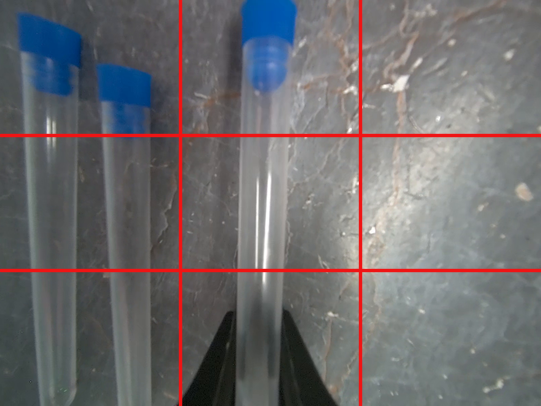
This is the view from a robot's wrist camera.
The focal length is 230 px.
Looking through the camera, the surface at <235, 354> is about 8.6 cm away.
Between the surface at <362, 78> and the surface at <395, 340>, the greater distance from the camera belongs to the surface at <395, 340>.
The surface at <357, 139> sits 8.0 cm from the camera.
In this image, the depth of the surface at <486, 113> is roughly 7.7 cm.
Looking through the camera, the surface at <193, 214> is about 8.9 cm away.
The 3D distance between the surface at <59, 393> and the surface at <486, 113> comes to 21.6 cm.
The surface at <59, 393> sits 11.1 cm from the camera.
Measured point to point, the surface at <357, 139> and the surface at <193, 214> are 6.6 cm apart.
